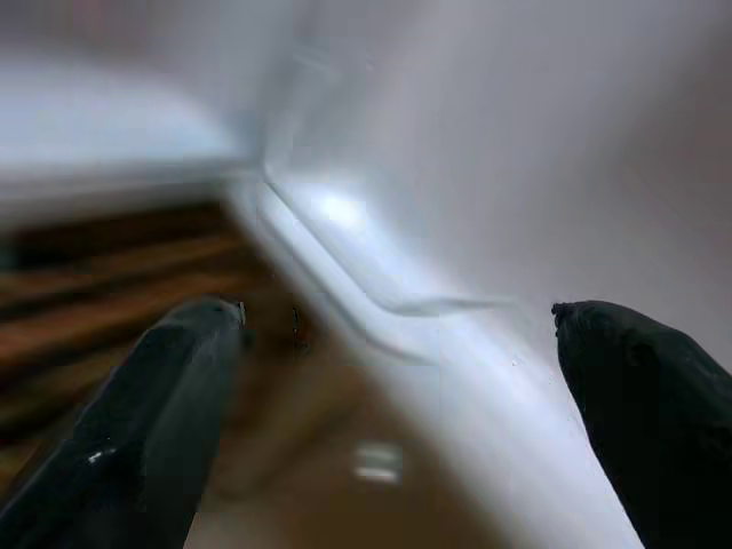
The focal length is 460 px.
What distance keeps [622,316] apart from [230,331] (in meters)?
0.07

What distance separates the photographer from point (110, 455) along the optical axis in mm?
57

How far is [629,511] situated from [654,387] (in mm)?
26

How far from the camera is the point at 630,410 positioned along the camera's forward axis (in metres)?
0.08

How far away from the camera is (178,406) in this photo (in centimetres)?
6.7

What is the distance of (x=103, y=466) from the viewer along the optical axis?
0.06m

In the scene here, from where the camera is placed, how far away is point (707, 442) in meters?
0.06

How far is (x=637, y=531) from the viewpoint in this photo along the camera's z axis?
0.08 meters

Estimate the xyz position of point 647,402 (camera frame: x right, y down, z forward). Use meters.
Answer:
(0.044, 0.021, 0.071)

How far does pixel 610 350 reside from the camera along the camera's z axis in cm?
8.1

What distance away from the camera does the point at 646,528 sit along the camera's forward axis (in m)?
0.07

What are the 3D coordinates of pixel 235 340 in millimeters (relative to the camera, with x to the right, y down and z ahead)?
(-25, 14, 90)

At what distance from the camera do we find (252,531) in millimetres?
826

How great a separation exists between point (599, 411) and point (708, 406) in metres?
0.03

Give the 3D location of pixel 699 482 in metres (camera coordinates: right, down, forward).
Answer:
(0.046, 0.030, 0.064)

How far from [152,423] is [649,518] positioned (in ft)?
0.25

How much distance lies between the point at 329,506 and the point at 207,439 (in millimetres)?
885
